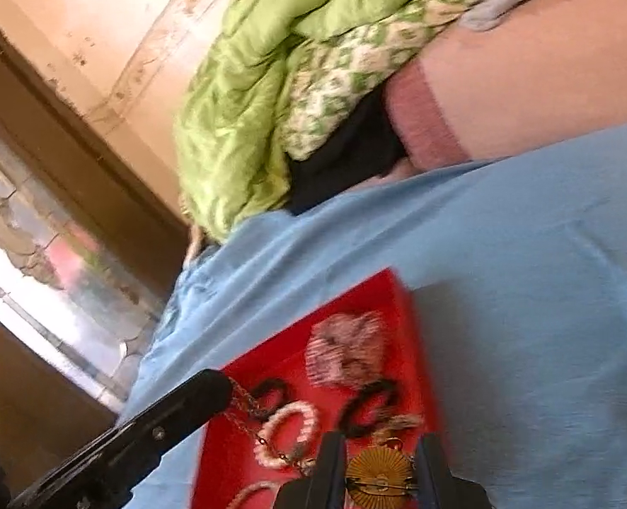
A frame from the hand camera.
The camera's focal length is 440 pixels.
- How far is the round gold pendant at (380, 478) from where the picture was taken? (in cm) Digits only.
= 10.6
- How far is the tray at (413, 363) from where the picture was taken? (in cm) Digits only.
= 29.8
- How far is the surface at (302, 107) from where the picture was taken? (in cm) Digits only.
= 69.5
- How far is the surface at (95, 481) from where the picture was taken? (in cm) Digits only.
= 11.7
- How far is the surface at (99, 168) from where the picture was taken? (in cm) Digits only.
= 119.0
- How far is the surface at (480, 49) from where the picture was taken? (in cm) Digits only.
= 48.5
